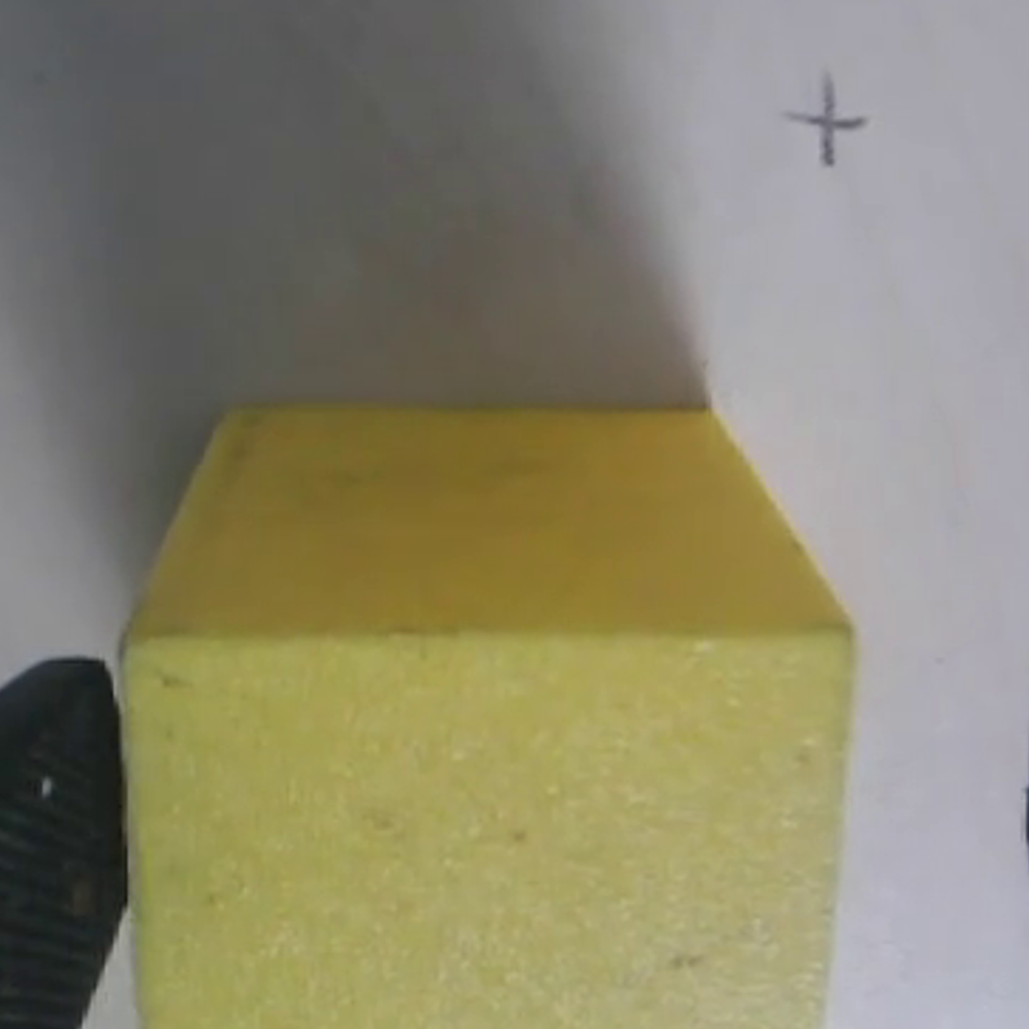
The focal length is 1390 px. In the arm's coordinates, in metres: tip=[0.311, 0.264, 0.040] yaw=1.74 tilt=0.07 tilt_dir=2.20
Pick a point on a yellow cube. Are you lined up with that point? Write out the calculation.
Yellow cube: at (488, 831)
Where the gripper would land: (580, 756)
Offset right in the image ≈ -0.008 m
Offset up in the image ≈ -0.004 m
Image right, in the arm's axes = (cos(yaw), sin(yaw)) = (cos(1.74), sin(1.74)) = (-0.168, 0.986)
Image up, in the arm's axes = (-sin(yaw), cos(yaw)) = (-0.986, -0.168)
Move = offset right · image right + offset up · image up = -0.008 · (-0.168, 0.986) + (-0.004) · (-0.986, -0.168) = (0.005, -0.007) m
Target = tip + move = (0.311, 0.264) + (0.005, -0.007) = (0.316, 0.257) m
Length of the move = √(0.005² + (-0.007)²) = 0.009 m
Lined up (within 0.02 m)? 0.009 < 0.02, so yes
